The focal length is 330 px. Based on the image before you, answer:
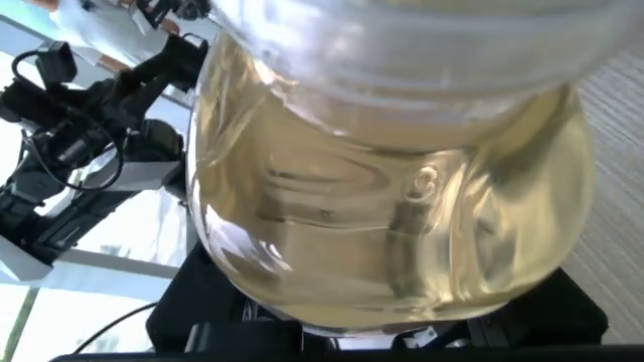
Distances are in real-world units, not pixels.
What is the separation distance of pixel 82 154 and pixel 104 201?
0.094 metres

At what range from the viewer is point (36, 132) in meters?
0.403

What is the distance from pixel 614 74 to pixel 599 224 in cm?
13.0

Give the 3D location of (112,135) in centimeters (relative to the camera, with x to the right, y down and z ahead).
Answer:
(-27.5, -6.1, 43.1)

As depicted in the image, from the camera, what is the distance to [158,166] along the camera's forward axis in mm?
484

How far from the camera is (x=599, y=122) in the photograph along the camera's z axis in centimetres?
26.3

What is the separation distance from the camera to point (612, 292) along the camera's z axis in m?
0.219

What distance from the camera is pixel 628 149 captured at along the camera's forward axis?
0.243 m

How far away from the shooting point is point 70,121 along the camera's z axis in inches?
16.12

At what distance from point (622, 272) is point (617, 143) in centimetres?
9.8

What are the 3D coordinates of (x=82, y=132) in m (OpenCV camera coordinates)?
(-0.305, -0.063, 0.417)

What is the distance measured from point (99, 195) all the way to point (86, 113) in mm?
139

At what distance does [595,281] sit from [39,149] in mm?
582

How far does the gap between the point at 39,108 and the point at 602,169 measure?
57.2 cm

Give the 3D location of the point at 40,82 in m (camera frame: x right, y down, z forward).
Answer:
(-0.336, -0.118, 0.391)

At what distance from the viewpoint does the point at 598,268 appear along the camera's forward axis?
0.751 feet

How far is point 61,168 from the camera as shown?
428 mm

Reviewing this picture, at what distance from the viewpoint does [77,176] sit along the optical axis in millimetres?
461
